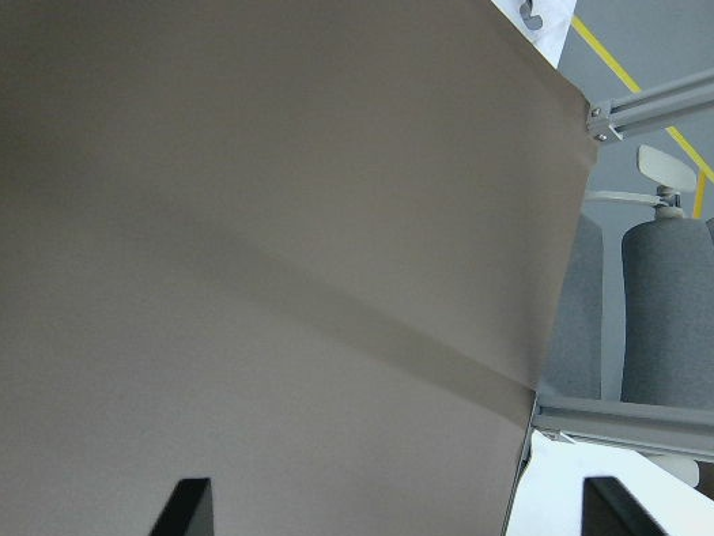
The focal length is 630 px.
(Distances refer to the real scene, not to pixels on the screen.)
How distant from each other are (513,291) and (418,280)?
129mm

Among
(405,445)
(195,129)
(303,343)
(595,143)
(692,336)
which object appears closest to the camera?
(195,129)

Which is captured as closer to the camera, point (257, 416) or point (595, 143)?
point (257, 416)

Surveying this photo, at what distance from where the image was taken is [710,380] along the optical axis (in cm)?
123.9

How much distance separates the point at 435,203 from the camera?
555 millimetres

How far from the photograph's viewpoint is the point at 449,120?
571 mm

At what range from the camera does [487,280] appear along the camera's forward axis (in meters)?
0.60

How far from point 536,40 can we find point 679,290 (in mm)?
754

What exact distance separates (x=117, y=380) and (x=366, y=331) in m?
0.20

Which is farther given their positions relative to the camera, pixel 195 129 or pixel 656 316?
pixel 656 316

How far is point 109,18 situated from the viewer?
38.3cm

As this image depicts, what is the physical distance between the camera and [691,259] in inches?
50.74

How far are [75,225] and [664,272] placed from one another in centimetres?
122.8

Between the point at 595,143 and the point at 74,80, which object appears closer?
the point at 74,80

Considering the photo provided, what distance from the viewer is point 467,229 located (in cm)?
58.0

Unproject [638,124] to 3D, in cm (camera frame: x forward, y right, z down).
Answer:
(65.9, 29.4, -15.0)

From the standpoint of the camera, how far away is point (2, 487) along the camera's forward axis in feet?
1.11

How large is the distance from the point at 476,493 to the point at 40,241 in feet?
1.39

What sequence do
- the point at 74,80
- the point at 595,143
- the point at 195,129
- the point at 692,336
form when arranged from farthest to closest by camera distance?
the point at 692,336, the point at 595,143, the point at 195,129, the point at 74,80

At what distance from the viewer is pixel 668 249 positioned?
1309mm

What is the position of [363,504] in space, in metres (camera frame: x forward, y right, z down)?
(0.496, 0.005, 0.185)

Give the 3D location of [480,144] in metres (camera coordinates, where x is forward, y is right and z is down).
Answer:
(0.597, 0.117, -0.117)

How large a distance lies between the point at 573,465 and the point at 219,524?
16.81 inches
